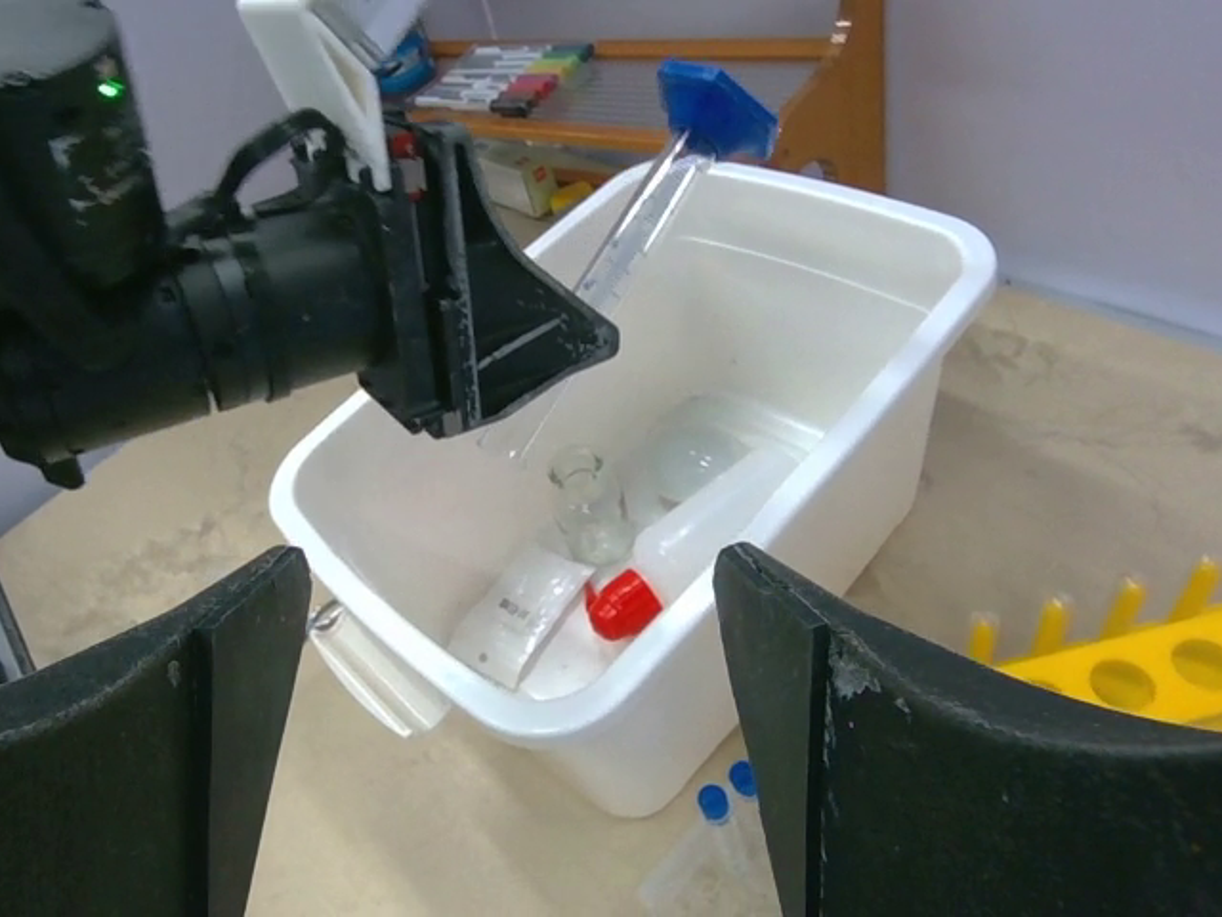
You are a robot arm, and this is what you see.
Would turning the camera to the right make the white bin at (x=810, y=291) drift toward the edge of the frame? no
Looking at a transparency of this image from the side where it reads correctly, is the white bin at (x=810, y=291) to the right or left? right
